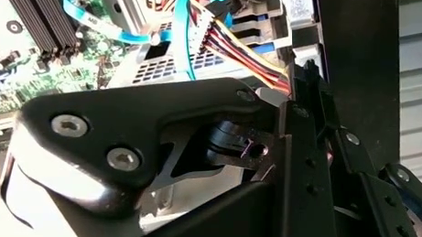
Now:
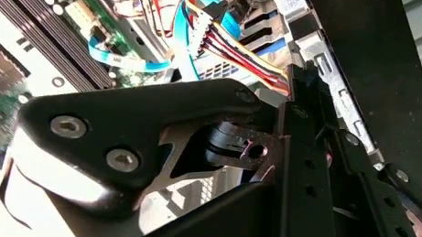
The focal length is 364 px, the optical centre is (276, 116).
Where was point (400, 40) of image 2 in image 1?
[388, 72]
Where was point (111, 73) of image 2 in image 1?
[78, 33]
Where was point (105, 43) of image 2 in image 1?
[80, 0]
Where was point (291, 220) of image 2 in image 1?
on the gripper
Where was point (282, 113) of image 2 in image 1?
[283, 112]
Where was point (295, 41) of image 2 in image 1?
[292, 49]
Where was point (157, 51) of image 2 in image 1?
[133, 22]
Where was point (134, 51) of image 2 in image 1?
[109, 17]
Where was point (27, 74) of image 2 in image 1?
out of view
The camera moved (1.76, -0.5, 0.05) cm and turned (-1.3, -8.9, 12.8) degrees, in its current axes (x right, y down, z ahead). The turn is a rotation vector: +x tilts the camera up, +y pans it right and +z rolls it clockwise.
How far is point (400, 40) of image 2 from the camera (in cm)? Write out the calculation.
Same point in image 1: (388, 72)
Lens distortion: small
Corrected for the turn = (388, 72) rotated by (1.3, 8.9, -12.8) degrees = (439, 29)
Parallax in x = 439 − 400 = 39 px
Pixels from centre = 439 − 276 = 163 px
Depth = (focal length × move right − pixels from centre × move ahead) / parallax = (364 × 1.76 − 163 × 0.05) / 39 = (640.64 − 8.15) / 39 = 632.49 / 39 = 16.2 cm
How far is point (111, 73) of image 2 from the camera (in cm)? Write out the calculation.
Same point in image 1: (78, 33)
Lens distortion: small
Corrected for the turn = (78, 33) rotated by (1.3, 8.9, -12.8) degrees = (132, 67)
Parallax in x = 132 − 111 = 21 px
Pixels from centre = 132 − 276 = -144 px
Depth = (focal length × move right − pixels from centre × move ahead) / parallax = (364 × 1.76 − (-144) × 0.05) / 21 = (640.64 − (-7.2)) / 21 = 647.84 / 21 = 30.8 cm
